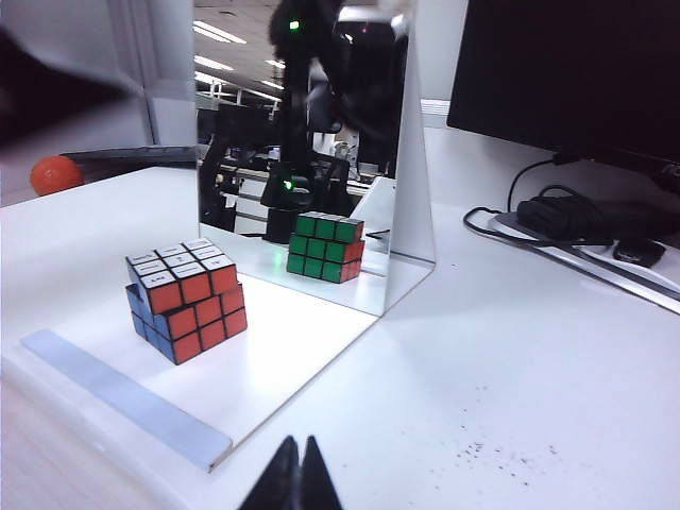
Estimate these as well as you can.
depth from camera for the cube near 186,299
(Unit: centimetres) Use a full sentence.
The distance from the camera to the cube near 186,299 is 30.1 cm.
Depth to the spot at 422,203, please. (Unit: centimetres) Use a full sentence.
Relative to the camera, the spot at 422,203 sits at a depth of 40.3 cm.
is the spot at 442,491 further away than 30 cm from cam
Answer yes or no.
no
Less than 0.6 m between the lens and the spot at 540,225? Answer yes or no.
yes
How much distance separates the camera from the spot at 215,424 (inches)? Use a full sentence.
Measured from the camera, the spot at 215,424 is 10.3 in away.
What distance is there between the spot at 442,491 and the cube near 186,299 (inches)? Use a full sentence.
Measured in 3D, the distance from the spot at 442,491 to the cube near 186,299 is 7.2 in.
